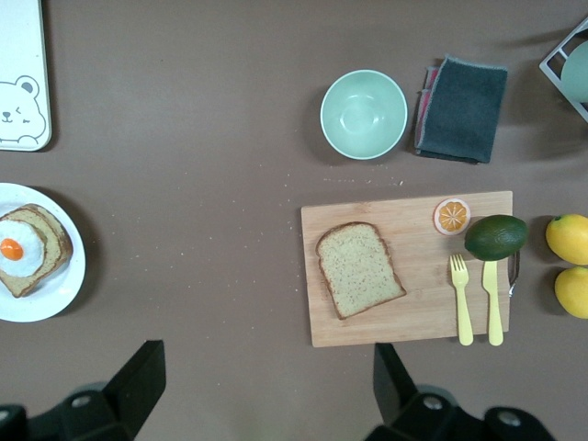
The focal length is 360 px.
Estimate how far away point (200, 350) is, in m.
0.61
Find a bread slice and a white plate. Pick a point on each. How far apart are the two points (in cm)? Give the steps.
Bread slice: pixel (352, 250), depth ≈ 54.4 cm
White plate: pixel (56, 291), depth ≈ 57.5 cm
Difference in the image plane ≈ 48.2 cm
Depth difference = 57.5 - 54.4 = 3.1 cm
Straight-line distance = √(difference in the image plane² + depth difference²) = √(48.2² + 3.1²) = 48.3 cm
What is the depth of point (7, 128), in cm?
54.4
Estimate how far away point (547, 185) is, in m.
0.55
